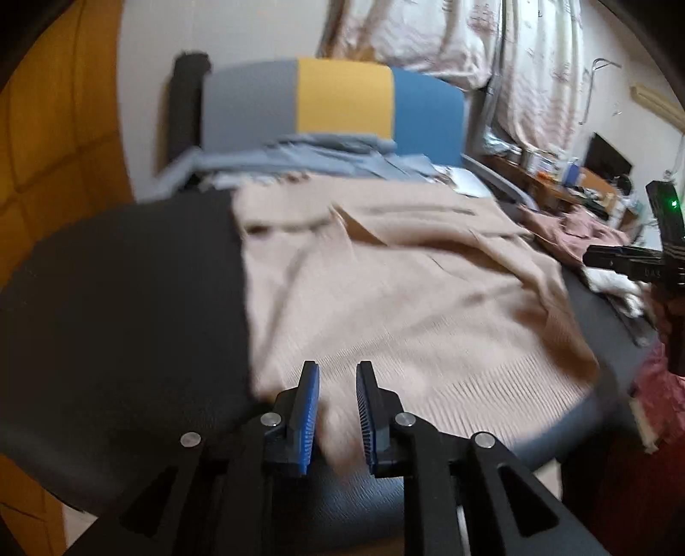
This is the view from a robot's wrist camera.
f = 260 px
The distance between the lens and the spot at <349, 123> is 85.5 cm.
Relative to the camera, the spot at <330, 172> sits at a depth of 75.3 cm.
The camera is separated from the spot at <380, 155> by 88.8 cm.
From the lens, the spot at <205, 140> is about 79.5 cm away.
The distance from the camera to the spot at <338, 152> is 82.2 cm.
